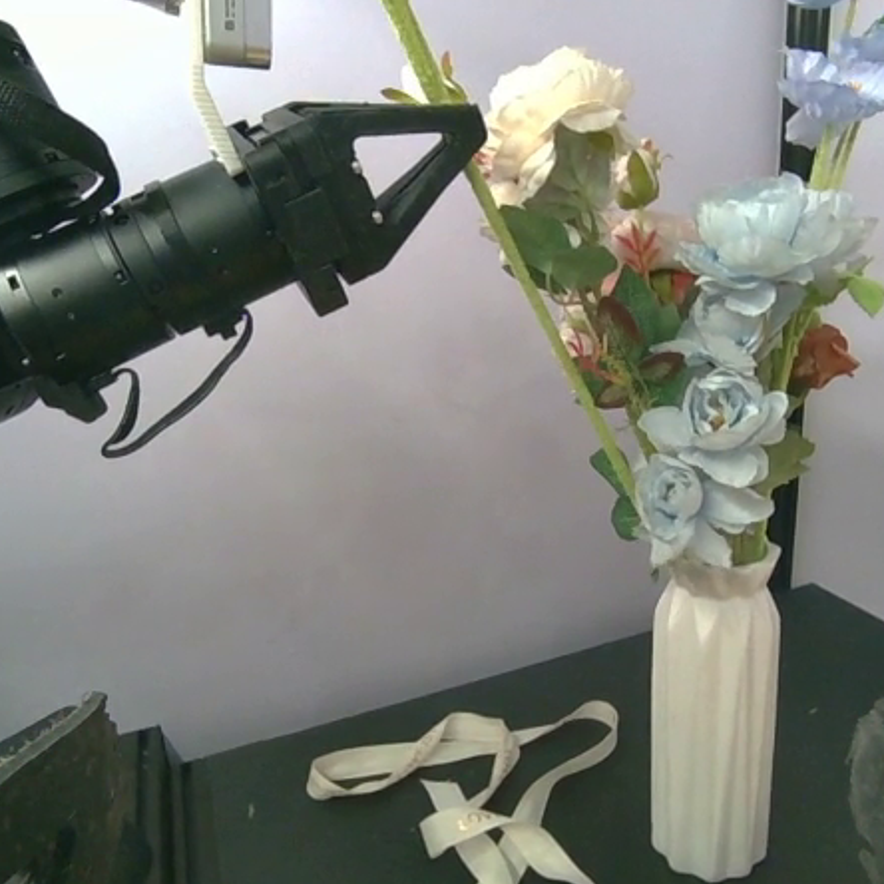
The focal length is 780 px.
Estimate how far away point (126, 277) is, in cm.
29.3
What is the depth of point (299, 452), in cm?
72.5
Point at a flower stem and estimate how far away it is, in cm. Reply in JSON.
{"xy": [435, 84], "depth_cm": 31.8}
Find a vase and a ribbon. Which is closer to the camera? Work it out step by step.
Vase: pixel (717, 622), depth ≈ 46.8 cm
Ribbon: pixel (460, 825), depth ≈ 57.9 cm
Depths: 46.8 < 57.9
Closer to the camera: vase
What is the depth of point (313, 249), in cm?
29.1
